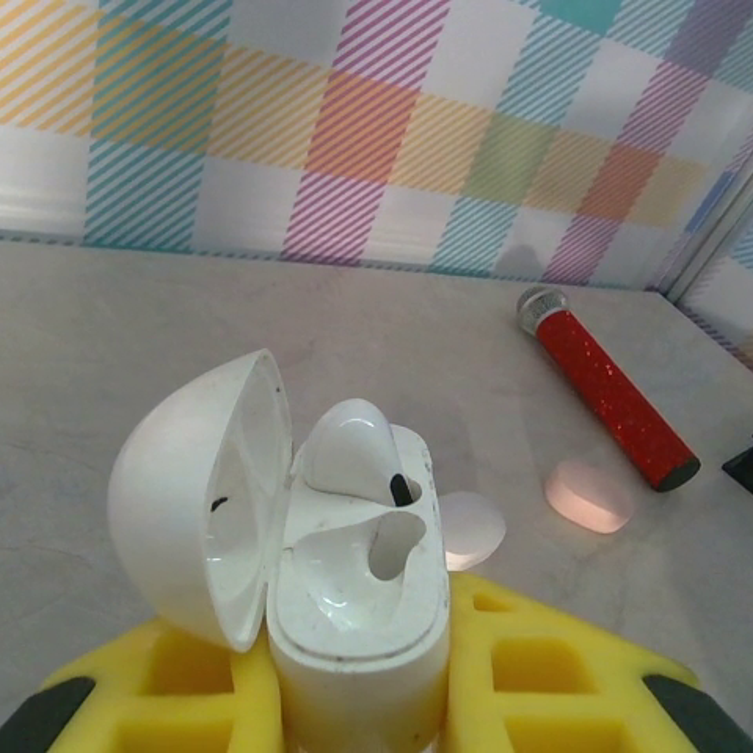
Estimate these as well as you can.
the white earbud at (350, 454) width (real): 1.3cm
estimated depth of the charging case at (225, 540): 6.6cm
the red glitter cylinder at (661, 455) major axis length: 19.0cm
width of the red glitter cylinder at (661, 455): 4.0cm
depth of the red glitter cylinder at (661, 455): 47.5cm
